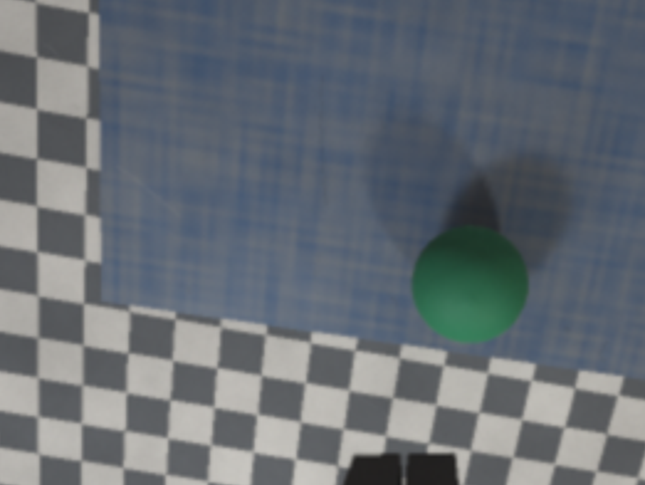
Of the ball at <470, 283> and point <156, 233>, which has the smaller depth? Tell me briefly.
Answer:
Should be the ball at <470, 283>.
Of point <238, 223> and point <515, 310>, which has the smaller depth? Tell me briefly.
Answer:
Should be point <515, 310>.
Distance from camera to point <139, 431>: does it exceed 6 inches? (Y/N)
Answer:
Y
